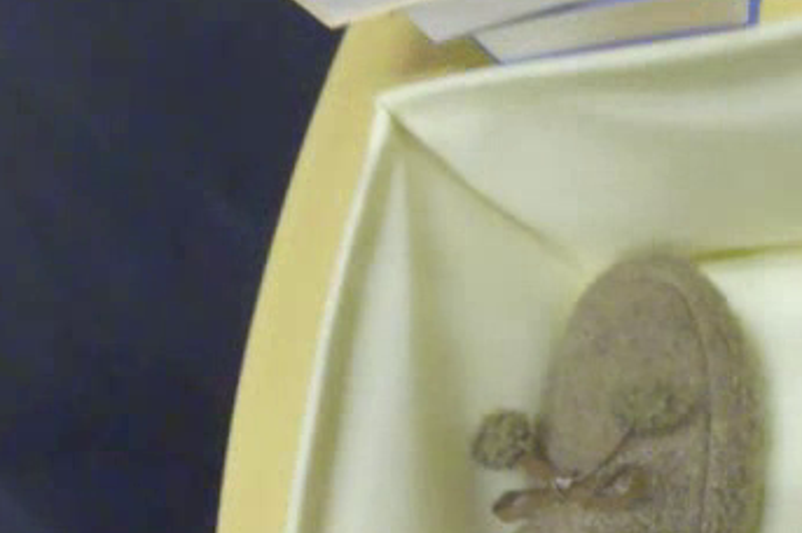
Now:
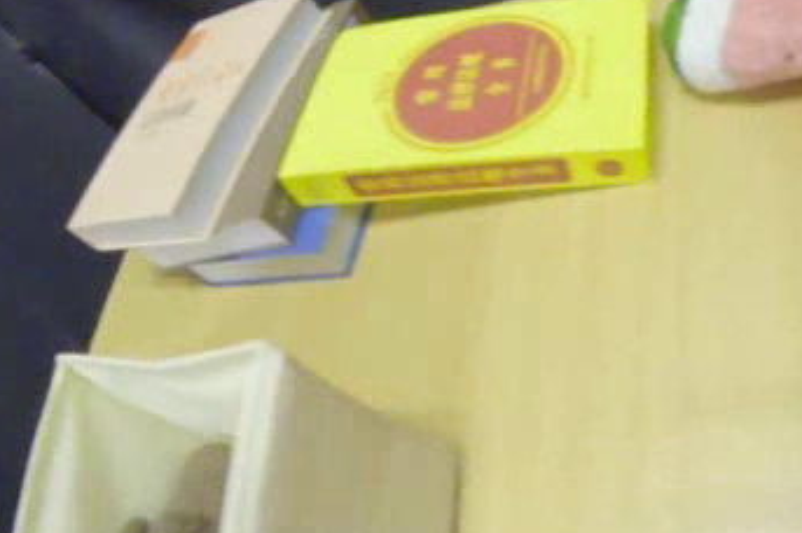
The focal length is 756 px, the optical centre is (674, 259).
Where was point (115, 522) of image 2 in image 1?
[459, 399]
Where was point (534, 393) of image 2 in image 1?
out of view
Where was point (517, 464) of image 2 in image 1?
out of view
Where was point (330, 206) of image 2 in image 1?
out of view
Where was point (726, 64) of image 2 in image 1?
out of view
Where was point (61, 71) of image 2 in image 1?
out of view
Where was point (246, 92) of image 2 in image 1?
out of view
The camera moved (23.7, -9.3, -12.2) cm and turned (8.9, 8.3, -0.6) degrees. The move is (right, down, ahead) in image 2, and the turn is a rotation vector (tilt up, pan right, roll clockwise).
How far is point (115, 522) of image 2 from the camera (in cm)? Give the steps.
In image 1: (459, 399)
Lens distortion: too large to triangulate
Depth ~ 33.9 cm
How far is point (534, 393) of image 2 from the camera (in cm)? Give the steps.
In image 1: out of view, so can't triangulate
Depth ~ 41.7 cm
